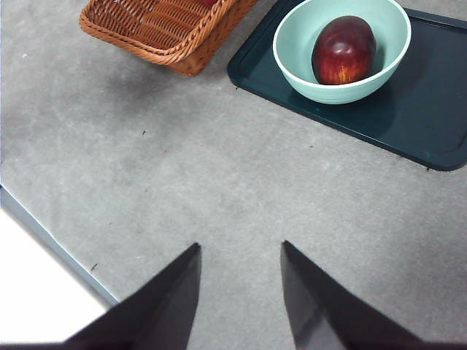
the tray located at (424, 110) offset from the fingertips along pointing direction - 204 millimetres
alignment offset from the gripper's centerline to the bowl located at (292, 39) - Right by 54 millimetres; up by 78 millimetres
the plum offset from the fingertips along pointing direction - 209 millimetres
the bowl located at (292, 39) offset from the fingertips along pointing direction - 262 millimetres
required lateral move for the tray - Right
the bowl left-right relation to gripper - Right
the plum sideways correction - Right by 93 millimetres
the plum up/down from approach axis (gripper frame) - Up by 68 millimetres
